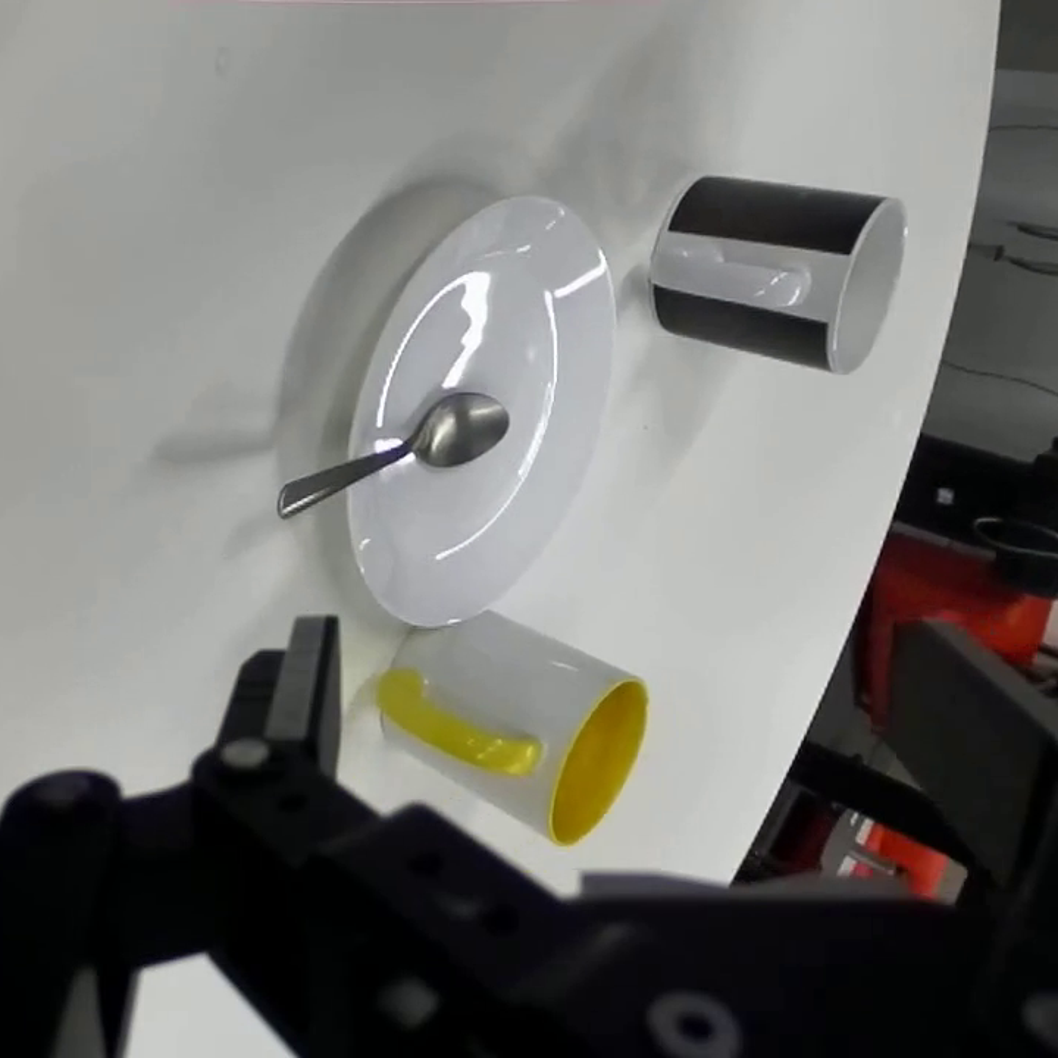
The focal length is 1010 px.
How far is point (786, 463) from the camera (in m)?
0.814
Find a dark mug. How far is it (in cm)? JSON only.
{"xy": [778, 275], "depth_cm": 47.8}
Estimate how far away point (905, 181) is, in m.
0.811
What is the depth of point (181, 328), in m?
0.311
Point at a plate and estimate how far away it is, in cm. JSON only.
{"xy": [507, 491], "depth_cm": 48.5}
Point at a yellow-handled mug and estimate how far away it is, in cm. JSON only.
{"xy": [520, 719], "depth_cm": 42.4}
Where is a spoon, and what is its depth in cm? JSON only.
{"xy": [453, 435], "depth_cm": 42.1}
